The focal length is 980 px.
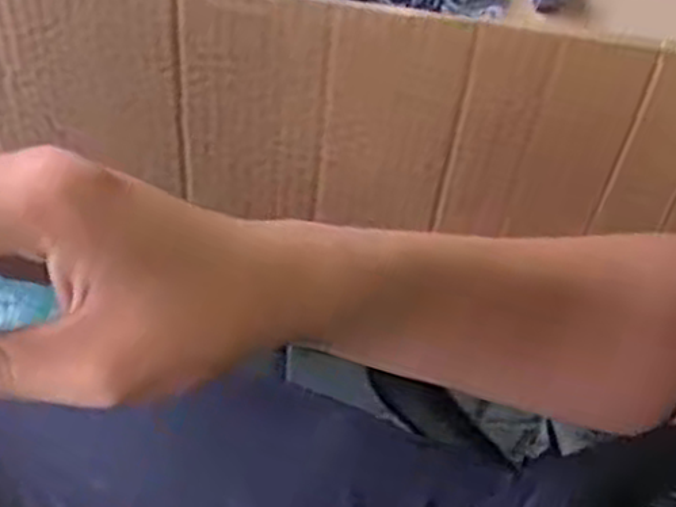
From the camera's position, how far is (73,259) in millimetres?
272

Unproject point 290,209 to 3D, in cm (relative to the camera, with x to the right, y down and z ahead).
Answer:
(-2.7, -2.4, 54.9)

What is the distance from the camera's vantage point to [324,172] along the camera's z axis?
1.742 feet

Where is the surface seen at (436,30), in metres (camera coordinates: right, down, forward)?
(0.044, -0.100, 0.457)

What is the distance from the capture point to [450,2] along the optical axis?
66.5 centimetres

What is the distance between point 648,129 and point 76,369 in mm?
317

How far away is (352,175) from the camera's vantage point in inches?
20.87

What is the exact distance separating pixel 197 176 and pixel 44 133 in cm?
8.7

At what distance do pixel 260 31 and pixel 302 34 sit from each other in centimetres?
2.0

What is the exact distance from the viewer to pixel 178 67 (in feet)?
1.621

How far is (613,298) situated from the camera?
39.4cm

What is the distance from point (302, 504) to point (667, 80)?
0.286m

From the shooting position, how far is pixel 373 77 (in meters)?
0.484

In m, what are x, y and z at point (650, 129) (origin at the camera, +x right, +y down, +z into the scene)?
(0.148, -0.058, 0.483)

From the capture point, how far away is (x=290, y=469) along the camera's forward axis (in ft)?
1.780

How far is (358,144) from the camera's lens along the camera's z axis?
516 mm
